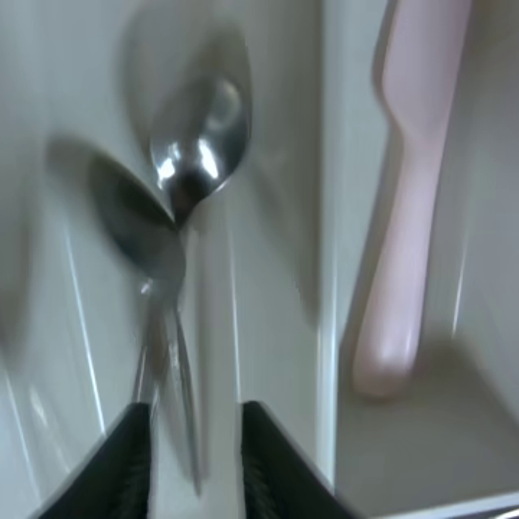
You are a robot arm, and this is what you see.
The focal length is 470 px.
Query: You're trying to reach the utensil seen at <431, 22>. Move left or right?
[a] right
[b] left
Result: a
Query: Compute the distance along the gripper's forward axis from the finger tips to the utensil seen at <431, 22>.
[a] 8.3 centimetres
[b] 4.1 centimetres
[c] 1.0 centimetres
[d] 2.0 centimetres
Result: a
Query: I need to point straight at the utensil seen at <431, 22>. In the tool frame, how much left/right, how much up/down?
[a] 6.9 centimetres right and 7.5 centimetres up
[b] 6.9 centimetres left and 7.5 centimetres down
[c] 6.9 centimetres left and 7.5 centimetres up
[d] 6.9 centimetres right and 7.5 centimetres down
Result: a
